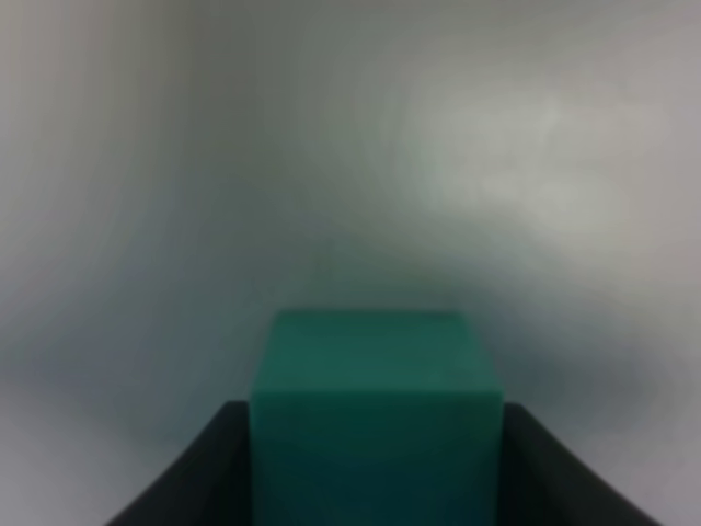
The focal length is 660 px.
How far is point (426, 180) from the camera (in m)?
0.132
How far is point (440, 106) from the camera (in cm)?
12.9
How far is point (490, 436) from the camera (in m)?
0.107
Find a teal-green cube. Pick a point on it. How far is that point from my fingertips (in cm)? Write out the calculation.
Where the fingertips would meet: at (374, 429), depth ≈ 12.4 cm
Teal-green cube: at (376, 406), depth ≈ 10.6 cm
Ahead = object depth - fingertip depth = 10.6 - 12.4 = -1.8 cm
Right of the fingertips ≈ 0.0 cm
Down from the fingertips ≈ -0.8 cm
Total distance = sqrt(ahead^2 + right^2 + down^2) = sqrt((-1.8)^2 + 0.0^2 + (-0.8)^2) = 2.0 cm
